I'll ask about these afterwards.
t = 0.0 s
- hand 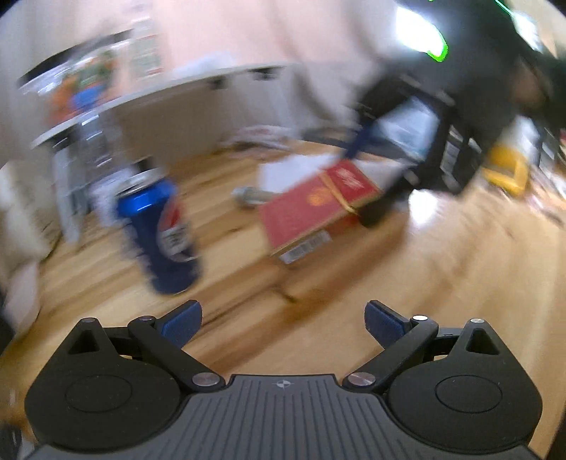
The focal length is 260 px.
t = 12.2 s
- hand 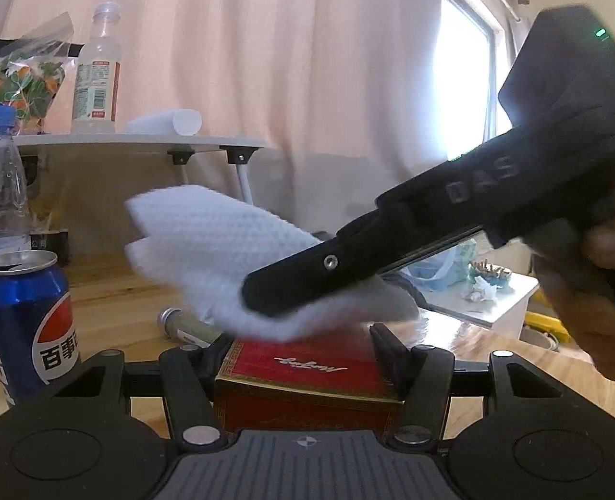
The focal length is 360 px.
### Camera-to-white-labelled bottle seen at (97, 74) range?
Approx. 13.8 inches.

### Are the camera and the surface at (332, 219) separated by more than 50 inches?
No.

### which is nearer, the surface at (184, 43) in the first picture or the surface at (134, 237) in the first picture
The surface at (134, 237) in the first picture.

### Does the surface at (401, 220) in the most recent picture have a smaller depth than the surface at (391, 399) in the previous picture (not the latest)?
No.

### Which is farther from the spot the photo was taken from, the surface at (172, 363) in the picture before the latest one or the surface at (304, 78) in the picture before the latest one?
The surface at (304, 78) in the picture before the latest one.

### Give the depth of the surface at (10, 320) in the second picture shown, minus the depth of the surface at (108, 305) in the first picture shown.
-3.7 inches.

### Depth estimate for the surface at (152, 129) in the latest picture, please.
Approx. 15.9 inches.

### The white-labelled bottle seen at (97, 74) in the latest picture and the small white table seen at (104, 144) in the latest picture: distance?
Approx. 3.9 inches.

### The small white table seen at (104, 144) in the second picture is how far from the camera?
Approx. 14.0 inches.

